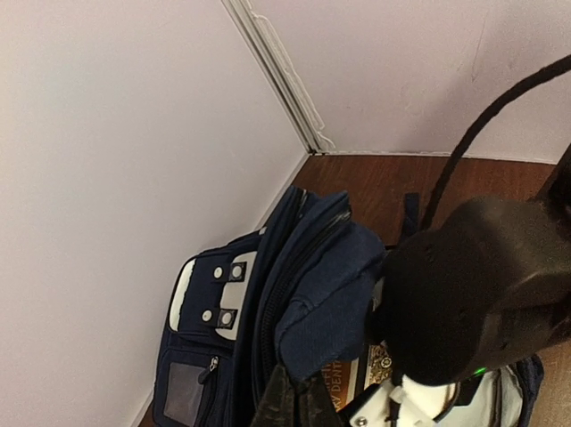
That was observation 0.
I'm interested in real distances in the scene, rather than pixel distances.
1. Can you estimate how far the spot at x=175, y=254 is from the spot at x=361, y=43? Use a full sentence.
A string stretched from the spot at x=361, y=43 to the spot at x=175, y=254 would measure 0.521 metres.
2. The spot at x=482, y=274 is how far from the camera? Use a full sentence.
From where the picture was taken, the spot at x=482, y=274 is about 0.076 metres away.
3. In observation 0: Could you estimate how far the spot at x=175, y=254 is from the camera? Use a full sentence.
Measured from the camera, the spot at x=175, y=254 is 0.501 metres away.
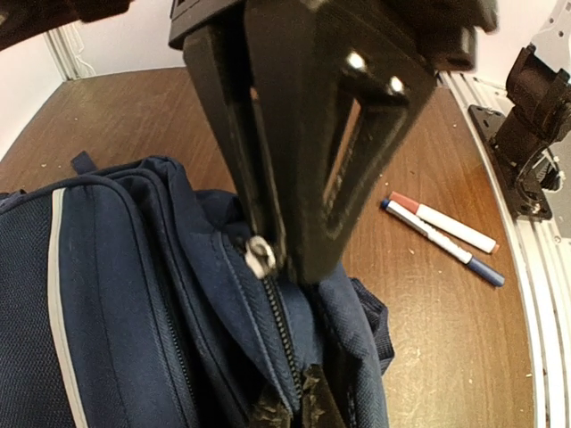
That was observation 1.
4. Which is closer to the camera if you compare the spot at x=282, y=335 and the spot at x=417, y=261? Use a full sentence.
Measured from the camera, the closer of the spot at x=282, y=335 and the spot at x=417, y=261 is the spot at x=282, y=335.
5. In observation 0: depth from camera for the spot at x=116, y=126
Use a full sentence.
The spot at x=116, y=126 has a depth from the camera of 0.393 metres.
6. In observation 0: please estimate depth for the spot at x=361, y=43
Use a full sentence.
The camera sees the spot at x=361, y=43 at a depth of 0.489 metres.
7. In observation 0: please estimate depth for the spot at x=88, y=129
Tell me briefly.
The spot at x=88, y=129 sits 0.359 metres from the camera.
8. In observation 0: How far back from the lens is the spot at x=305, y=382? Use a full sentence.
Relative to the camera, the spot at x=305, y=382 sits at a depth of 0.079 metres.
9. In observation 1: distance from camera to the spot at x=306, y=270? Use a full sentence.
The spot at x=306, y=270 appears at a camera distance of 0.087 metres.
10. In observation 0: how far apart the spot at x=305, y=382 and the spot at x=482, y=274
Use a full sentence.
A string stretched from the spot at x=305, y=382 to the spot at x=482, y=274 would measure 0.061 metres.
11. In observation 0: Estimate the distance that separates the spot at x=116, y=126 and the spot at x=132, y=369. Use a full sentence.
The Euclidean distance from the spot at x=116, y=126 to the spot at x=132, y=369 measures 0.412 metres.
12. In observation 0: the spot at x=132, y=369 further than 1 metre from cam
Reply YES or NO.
NO
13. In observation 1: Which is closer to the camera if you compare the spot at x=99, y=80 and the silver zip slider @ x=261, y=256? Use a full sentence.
Of the spot at x=99, y=80 and the silver zip slider @ x=261, y=256, the camera is closer to the silver zip slider @ x=261, y=256.
